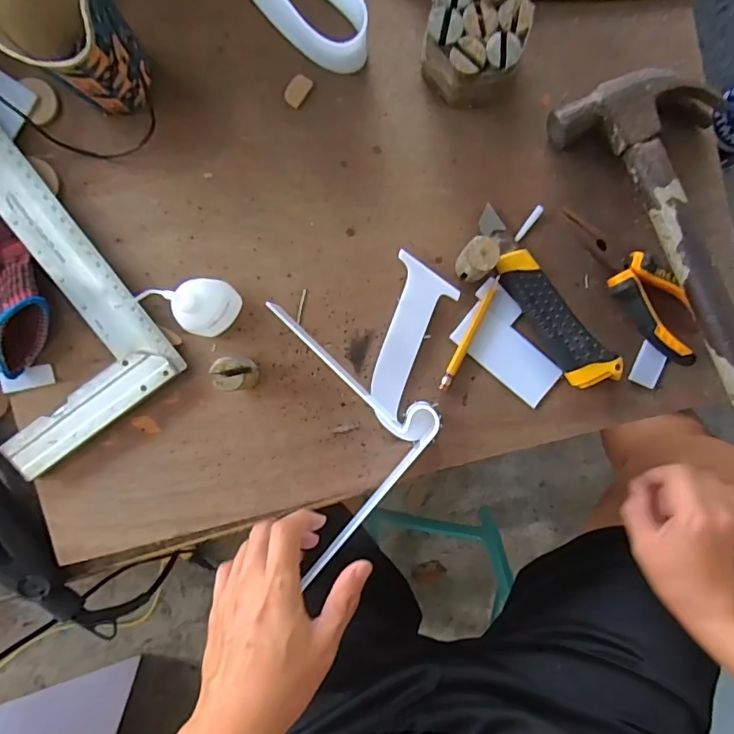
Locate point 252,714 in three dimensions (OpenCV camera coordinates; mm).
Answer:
(-69, 213, 308)

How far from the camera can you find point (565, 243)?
0.416 m

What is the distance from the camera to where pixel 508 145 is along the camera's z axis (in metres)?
0.416

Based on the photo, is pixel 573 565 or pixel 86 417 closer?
pixel 86 417

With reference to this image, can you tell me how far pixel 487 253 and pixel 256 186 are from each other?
18.9cm

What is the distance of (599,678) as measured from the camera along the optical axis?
43.0cm

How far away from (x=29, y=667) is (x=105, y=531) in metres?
1.074

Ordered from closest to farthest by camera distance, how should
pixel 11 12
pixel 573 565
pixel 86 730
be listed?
1. pixel 11 12
2. pixel 573 565
3. pixel 86 730

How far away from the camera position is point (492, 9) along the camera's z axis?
1.210ft

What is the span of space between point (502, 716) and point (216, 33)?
0.575m

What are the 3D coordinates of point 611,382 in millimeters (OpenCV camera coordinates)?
(204, 13, 416)

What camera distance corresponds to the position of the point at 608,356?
1.313 feet

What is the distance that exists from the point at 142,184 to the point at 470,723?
496 millimetres

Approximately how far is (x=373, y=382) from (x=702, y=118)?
0.335 metres

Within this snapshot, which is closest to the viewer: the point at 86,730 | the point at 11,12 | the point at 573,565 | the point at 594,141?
the point at 11,12

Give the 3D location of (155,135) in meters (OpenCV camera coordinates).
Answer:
(-0.160, -0.175, 0.419)

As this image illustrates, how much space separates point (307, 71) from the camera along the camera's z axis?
1.378 feet

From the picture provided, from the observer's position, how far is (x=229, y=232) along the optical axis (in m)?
0.424

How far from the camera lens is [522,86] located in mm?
413

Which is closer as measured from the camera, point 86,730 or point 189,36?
point 189,36

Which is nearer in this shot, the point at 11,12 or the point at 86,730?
the point at 11,12

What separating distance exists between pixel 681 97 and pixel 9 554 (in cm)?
63.4

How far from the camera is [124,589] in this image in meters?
1.140
